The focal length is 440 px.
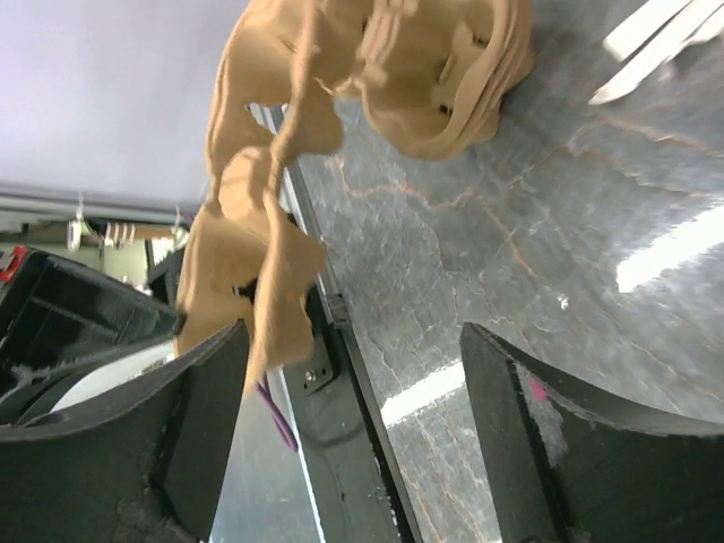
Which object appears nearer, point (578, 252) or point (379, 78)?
point (578, 252)

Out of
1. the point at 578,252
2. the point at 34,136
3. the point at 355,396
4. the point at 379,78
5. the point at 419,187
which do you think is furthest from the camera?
the point at 34,136

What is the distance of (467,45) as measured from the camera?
0.29 metres

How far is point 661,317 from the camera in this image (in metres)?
0.21

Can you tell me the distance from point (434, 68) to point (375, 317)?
0.20 m

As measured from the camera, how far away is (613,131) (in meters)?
0.23

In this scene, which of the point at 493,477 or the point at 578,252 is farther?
the point at 578,252

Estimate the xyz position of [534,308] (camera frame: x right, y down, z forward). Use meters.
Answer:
(0.106, 0.022, 0.268)

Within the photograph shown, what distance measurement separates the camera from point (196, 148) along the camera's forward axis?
26.46 inches

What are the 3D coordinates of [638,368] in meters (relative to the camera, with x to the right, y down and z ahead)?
(0.141, 0.048, 0.222)

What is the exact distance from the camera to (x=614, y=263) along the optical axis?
0.23 meters

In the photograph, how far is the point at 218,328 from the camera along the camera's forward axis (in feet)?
0.84

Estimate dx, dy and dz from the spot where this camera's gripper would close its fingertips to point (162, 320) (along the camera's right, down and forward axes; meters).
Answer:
(-0.108, 0.006, 0.096)

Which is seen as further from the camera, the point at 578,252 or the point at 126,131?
the point at 126,131

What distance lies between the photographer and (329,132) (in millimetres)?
225

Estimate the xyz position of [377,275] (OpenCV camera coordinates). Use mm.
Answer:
(15, 3, 387)

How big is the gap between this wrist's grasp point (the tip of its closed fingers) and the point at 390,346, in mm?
228

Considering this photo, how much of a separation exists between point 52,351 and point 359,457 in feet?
0.86

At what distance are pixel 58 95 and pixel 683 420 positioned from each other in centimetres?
66.6

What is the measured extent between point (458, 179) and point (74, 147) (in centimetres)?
55.1

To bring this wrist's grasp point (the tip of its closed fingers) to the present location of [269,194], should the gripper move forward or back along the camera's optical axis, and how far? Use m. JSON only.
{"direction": "forward", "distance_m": 0.052}

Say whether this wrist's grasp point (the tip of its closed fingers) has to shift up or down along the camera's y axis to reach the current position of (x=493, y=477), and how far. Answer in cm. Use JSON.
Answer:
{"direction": "down", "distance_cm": 3.3}

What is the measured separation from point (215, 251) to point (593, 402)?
217mm

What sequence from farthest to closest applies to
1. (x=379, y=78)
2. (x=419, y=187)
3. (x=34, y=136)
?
1. (x=34, y=136)
2. (x=419, y=187)
3. (x=379, y=78)

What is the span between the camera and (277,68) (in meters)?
0.26

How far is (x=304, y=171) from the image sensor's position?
0.49 m

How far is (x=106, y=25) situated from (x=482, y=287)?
492mm
